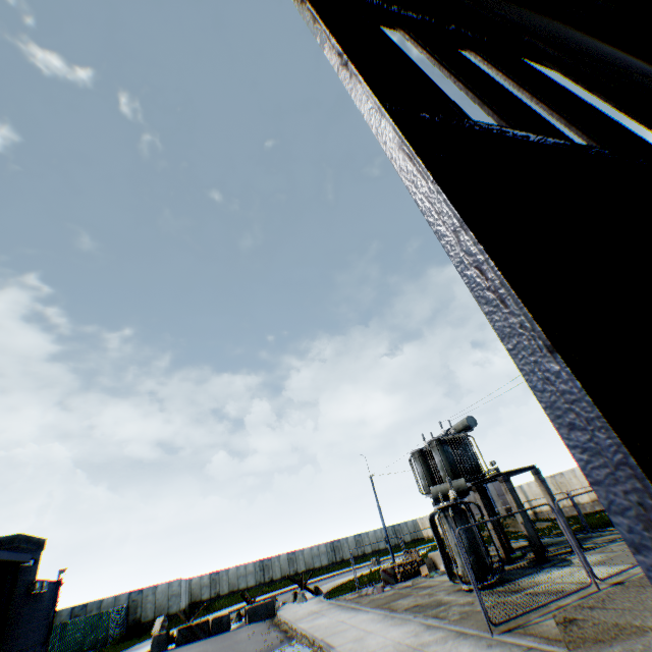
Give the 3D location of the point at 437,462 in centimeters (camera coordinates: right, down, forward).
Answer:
(685, 835, 2002)

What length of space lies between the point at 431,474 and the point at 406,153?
74.7 ft

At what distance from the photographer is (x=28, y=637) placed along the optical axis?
64.4 ft

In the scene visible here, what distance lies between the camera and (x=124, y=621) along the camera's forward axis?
31.6 metres

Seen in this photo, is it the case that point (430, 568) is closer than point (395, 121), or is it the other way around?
point (395, 121)

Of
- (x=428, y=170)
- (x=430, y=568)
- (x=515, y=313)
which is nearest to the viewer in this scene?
(x=515, y=313)

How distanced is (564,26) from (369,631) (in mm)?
17291

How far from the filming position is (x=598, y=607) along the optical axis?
20.0 ft

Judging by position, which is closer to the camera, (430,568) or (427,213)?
(427,213)

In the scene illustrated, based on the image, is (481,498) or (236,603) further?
(236,603)

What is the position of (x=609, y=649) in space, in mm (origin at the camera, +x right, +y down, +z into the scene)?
(4195, 4783, 4820)

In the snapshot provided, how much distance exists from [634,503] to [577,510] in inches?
930

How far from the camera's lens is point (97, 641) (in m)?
26.9

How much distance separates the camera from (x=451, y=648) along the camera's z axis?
24.8 feet

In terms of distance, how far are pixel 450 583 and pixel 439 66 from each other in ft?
62.1

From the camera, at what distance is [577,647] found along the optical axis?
588cm

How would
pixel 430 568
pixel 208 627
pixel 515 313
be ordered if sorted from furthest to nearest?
1. pixel 208 627
2. pixel 430 568
3. pixel 515 313

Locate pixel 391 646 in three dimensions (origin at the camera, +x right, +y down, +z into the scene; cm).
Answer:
(176, 859, 874)

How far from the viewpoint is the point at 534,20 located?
5602 millimetres

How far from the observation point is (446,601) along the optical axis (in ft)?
38.8

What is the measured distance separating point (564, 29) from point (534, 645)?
40.7 feet

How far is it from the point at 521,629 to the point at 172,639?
2299cm

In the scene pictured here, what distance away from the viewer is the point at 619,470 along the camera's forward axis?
3.98 ft
